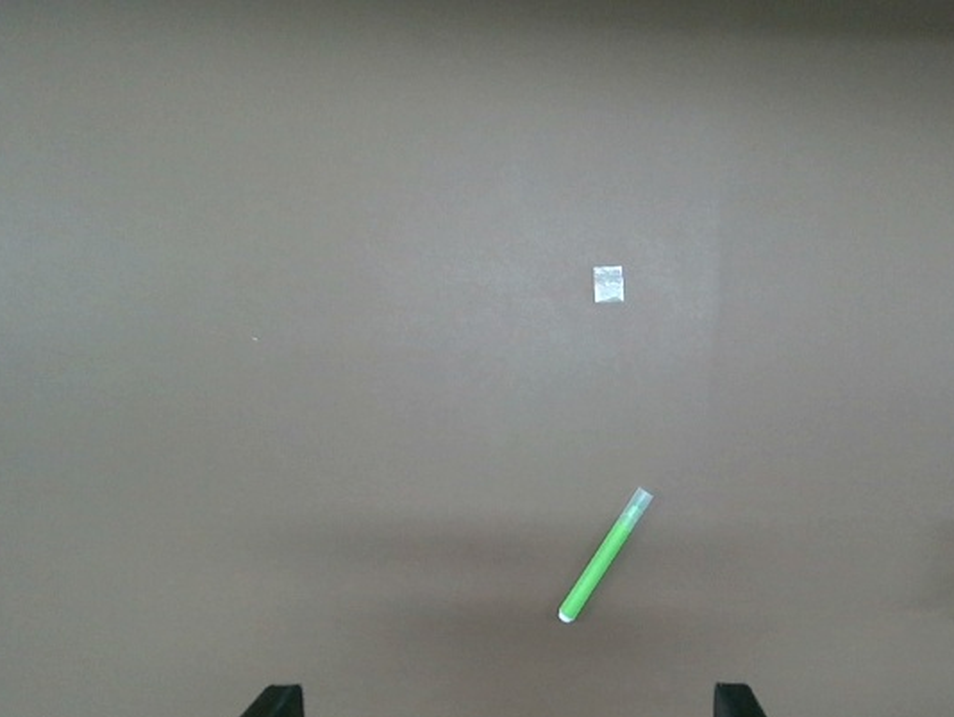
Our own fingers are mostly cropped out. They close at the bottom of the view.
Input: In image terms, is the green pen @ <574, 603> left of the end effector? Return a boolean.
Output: false
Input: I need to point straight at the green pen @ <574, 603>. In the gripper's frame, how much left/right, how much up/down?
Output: Go 2.7 centimetres to the right and 11.6 centimetres down.
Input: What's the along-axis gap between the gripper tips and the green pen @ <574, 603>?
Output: 41.5 centimetres along the approach axis.
